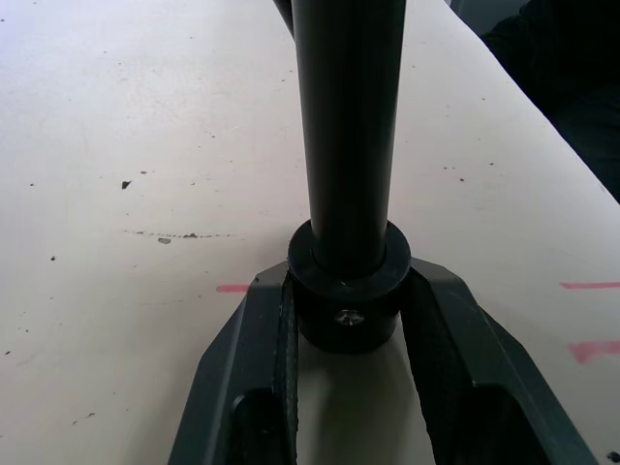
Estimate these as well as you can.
Am I right that the spot at pixel (x=211, y=203) is closer to the camera than the close black pump shaft located at (x=348, y=126), or not?
A: No
B: Yes
A
The spot at pixel (x=140, y=78) or the spot at pixel (x=556, y=260), which one's closer?
A: the spot at pixel (x=140, y=78)
B: the spot at pixel (x=556, y=260)
B
The spot at pixel (x=292, y=384) — depth?
A: 71 millimetres
B: 44 millimetres
C: 27 millimetres
A
Which object has the greater depth, the spot at pixel (x=526, y=181) or the spot at pixel (x=54, y=339)?
A: the spot at pixel (x=526, y=181)
B: the spot at pixel (x=54, y=339)
A
